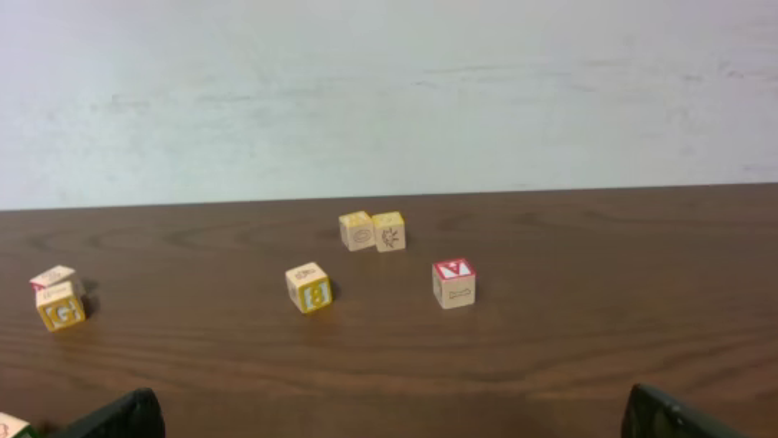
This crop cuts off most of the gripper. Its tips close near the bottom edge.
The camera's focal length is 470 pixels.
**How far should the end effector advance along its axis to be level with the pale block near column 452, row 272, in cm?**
About 27.5 centimetres along the axis.

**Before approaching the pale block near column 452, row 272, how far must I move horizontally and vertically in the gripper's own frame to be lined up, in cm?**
Shift 5.5 centimetres right and 10.1 centimetres down.

